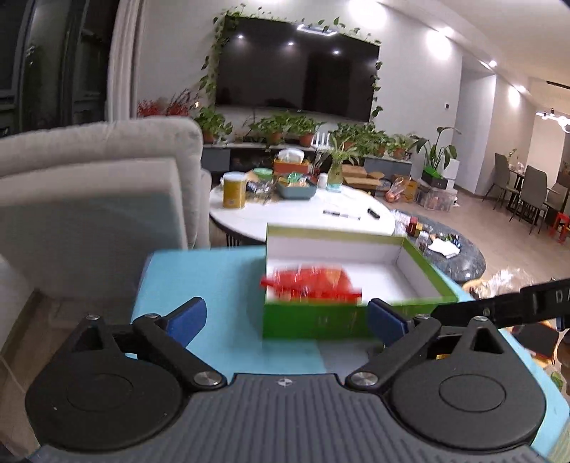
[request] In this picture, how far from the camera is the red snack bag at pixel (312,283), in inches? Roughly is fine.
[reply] 13 inches
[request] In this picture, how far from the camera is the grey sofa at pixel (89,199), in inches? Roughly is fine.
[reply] 14 inches
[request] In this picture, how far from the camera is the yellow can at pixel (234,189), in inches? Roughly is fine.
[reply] 36 inches
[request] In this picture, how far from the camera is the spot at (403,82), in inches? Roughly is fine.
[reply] 96 inches
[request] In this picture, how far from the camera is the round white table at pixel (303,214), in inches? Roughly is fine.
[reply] 38 inches
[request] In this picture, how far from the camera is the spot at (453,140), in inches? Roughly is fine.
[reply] 138 inches
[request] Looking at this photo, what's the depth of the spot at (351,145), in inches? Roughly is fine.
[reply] 100 inches
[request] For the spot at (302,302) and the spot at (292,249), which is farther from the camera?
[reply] The spot at (292,249)
